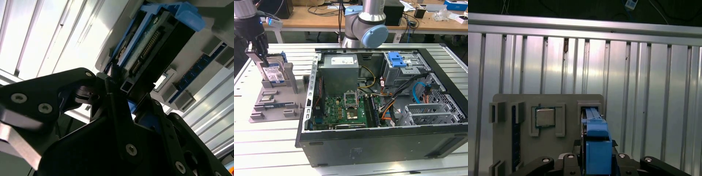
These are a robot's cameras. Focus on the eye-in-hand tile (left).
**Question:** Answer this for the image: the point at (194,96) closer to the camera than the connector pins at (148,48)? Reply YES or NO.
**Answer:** NO

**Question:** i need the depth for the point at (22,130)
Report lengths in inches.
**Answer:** 2.5 in

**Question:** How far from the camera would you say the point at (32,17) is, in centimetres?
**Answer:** 23.6 cm

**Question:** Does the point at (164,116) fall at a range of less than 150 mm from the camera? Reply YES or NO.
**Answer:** YES

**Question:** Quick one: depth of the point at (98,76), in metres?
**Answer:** 0.121 m

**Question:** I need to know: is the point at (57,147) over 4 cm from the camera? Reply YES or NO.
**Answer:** YES

